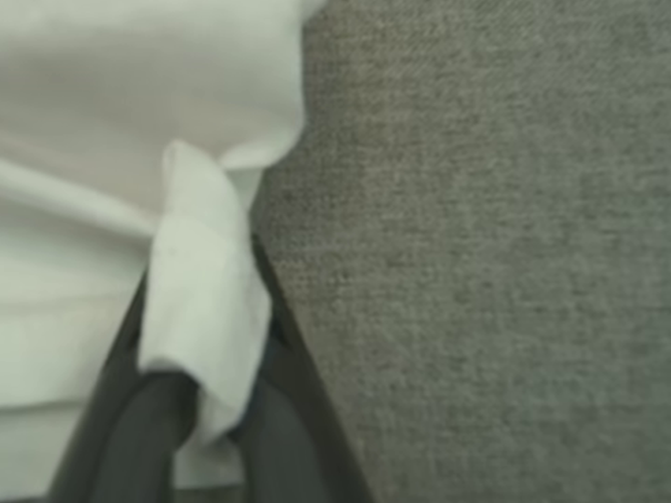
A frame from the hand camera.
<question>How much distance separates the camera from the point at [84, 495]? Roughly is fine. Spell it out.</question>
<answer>six centimetres</answer>
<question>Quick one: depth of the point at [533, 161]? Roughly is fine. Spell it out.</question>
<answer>ten centimetres</answer>
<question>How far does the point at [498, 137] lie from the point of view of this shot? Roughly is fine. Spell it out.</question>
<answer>ten centimetres</answer>
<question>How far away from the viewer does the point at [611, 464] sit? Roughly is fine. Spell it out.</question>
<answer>nine centimetres</answer>
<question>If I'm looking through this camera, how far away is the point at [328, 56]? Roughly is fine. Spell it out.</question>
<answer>eleven centimetres</answer>
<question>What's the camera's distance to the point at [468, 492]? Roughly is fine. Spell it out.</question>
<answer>nine centimetres</answer>
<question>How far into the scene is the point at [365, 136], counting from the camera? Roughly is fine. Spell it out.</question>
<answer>ten centimetres</answer>
